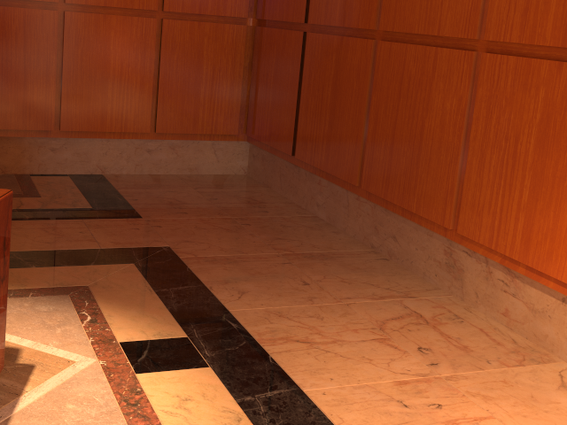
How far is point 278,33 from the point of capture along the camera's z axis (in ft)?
16.1

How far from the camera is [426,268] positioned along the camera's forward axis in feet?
11.9

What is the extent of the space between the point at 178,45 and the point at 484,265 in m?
2.69

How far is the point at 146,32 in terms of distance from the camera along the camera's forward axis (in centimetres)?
497

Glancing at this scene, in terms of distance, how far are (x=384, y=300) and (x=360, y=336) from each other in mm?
429

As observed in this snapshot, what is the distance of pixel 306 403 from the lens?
237 cm

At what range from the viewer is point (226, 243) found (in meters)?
3.89

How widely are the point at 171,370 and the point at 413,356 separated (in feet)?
2.81

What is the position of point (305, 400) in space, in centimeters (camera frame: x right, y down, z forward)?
(6, 56, 239)

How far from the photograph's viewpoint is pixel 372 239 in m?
4.05

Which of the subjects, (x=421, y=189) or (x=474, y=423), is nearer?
(x=474, y=423)

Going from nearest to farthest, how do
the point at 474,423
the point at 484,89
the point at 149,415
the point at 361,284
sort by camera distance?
1. the point at 149,415
2. the point at 474,423
3. the point at 484,89
4. the point at 361,284

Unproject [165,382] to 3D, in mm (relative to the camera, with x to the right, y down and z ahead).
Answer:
(-360, 517, 2401)

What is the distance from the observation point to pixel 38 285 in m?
3.07

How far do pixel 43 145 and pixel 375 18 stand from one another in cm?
232

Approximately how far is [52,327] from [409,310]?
4.62 feet

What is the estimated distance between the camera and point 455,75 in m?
3.32

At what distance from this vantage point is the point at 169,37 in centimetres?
504

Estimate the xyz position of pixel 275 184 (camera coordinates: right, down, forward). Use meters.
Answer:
(-0.05, -0.18, 5.13)

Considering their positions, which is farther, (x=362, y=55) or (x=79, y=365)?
(x=362, y=55)

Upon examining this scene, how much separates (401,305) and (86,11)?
2.83 metres

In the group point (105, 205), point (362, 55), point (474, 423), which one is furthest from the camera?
point (105, 205)

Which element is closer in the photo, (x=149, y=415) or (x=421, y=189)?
(x=149, y=415)
